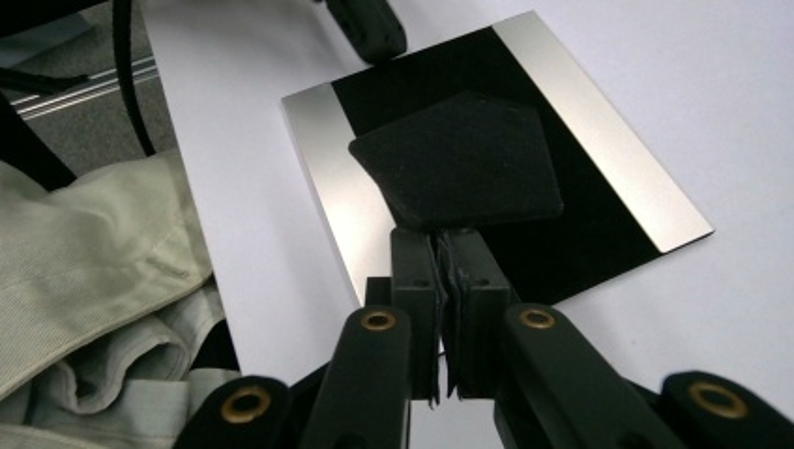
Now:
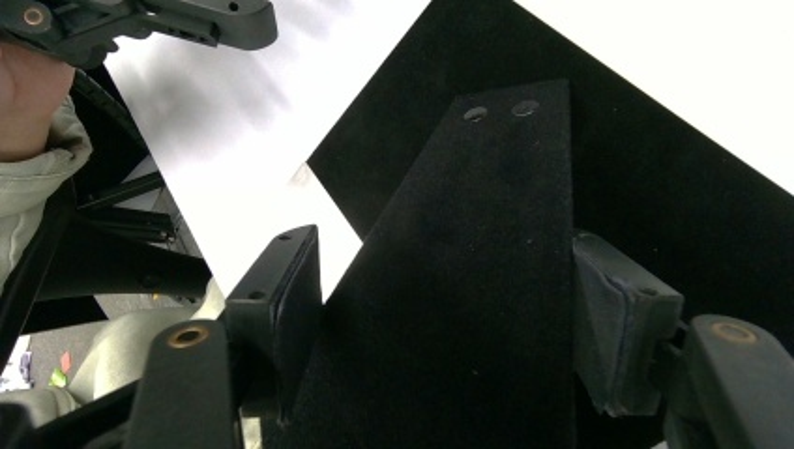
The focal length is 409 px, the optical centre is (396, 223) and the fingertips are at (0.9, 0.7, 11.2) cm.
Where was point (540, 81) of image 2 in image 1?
[521, 103]
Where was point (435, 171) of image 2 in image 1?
[456, 113]
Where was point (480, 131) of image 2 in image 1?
[486, 109]
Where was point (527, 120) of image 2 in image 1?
[513, 113]
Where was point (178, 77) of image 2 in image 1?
out of view
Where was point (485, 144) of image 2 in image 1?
[490, 111]
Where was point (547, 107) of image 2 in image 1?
[526, 115]
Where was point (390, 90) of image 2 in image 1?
[420, 67]
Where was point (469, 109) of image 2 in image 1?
[477, 96]
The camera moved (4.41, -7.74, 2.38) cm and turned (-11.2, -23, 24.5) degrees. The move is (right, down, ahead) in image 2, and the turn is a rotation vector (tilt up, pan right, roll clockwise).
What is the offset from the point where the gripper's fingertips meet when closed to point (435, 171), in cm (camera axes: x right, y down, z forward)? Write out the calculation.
Same point in image 1: (456, 113)
Lens distortion: small
With the camera's turn undone = (456, 113) rotated by (11.2, 23, -24.5) degrees = (567, -58)
Parallax in y = -58 - 171 = -229 px
Pixels from centre = -58 - 223 = -281 px
Depth = (focal length * move down - pixels from centre * move ahead) / parallax = (409 * (-7.74) - (-281) * 2.38) / (-229) = (-3165.66 - (-668.78)) / (-229) = -2496.88 / (-229) = 10.9 cm
Right of the camera = (x - centre x) * depth / focal length = (435 - 396) * 10.9 / 409 = 1.0 cm
Down from the camera = (y - centre y) * depth / focal length = (171 - 223) * 10.9 / 409 = -1.4 cm
From the fingertips = (right, down, depth) - fingertips = (1.0, -1.4, 10.9) - (0.9, 0.7, 11.2) = (0.1, -2.1, -0.3) cm
If I closed now, would that point be between the fingertips? no
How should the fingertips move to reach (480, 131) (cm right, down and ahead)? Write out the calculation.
Same point in image 1: (486, 109)
Lens distortion: small
With the camera's turn undone = (486, 109) rotated by (11.2, 23, -24.5) degrees = (603, -88)
Parallax in y = -88 - 131 = -219 px
Pixels from centre = -88 - 223 = -311 px
Depth = (focal length * move down - pixels from centre * move ahead) / parallax = (409 * (-7.74) - (-311) * 2.38) / (-219) = (-3165.66 - (-740.18)) / (-219) = -2425.48 / (-219) = 11.1 cm
Right of the camera = (x - centre x) * depth / focal length = (480 - 396) * 11.1 / 409 = 2.3 cm
Down from the camera = (y - centre y) * depth / focal length = (131 - 223) * 11.1 / 409 = -2.5 cm
From the fingertips = (right, down, depth) - fingertips = (2.3, -2.5, 11.1) - (0.9, 0.7, 11.2) = (1.4, -3.2, -0.1) cm
If I closed now, would that point be between the fingertips? no
